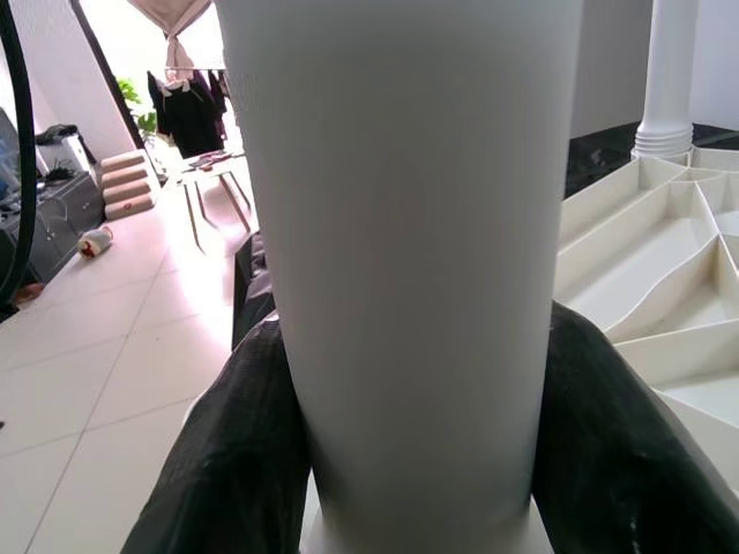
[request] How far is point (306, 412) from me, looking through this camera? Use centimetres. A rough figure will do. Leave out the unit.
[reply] 6
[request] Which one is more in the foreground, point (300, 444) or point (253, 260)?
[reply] point (300, 444)
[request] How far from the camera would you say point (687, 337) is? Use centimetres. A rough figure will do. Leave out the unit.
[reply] 25
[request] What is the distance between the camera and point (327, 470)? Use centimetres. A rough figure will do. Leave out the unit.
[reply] 7
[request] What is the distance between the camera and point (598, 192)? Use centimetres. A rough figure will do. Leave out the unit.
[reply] 44
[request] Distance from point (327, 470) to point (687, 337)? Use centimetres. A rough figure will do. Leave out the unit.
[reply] 26
